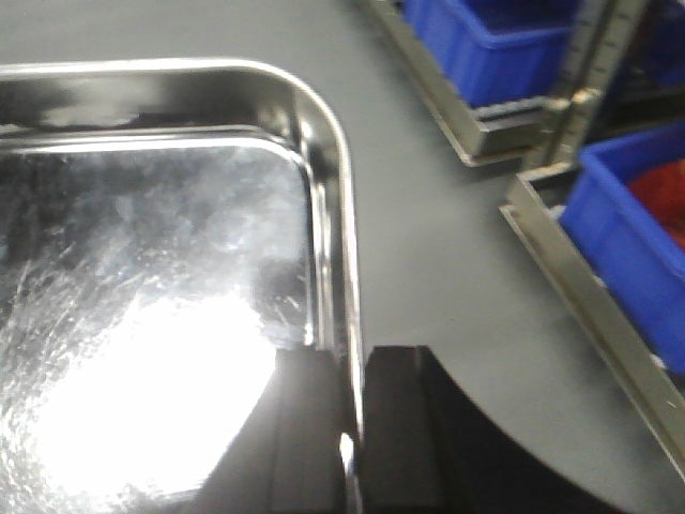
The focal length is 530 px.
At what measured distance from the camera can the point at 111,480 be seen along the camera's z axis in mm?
140

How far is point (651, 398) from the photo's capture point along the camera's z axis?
1.03 metres

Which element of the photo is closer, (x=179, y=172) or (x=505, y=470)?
(x=505, y=470)

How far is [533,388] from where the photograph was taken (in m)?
1.03

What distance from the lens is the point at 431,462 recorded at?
87 mm

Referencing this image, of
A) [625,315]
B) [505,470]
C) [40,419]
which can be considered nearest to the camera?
[505,470]

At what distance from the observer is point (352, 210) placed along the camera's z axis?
0.547ft

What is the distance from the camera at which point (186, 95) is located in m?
0.18

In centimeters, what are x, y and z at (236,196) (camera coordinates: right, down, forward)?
(-3.3, -1.4, 16.7)

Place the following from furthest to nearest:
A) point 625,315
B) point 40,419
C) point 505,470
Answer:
1. point 625,315
2. point 40,419
3. point 505,470

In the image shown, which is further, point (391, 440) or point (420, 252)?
point (420, 252)

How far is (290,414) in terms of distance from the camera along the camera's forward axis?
0.10 metres

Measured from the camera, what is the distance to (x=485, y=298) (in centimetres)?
109.1

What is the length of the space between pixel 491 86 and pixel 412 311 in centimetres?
49.5

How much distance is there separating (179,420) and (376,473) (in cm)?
7.8

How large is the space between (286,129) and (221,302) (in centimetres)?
6.3

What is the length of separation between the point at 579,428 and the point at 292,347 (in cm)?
100.7

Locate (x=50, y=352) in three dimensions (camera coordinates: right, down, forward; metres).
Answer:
(-0.081, 0.031, 0.150)

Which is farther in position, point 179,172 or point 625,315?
point 625,315

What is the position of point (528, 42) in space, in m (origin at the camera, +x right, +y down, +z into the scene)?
(0.353, -0.376, 1.014)

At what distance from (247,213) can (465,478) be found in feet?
0.36

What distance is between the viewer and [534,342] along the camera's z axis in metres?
1.07

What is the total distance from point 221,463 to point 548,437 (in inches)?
41.05
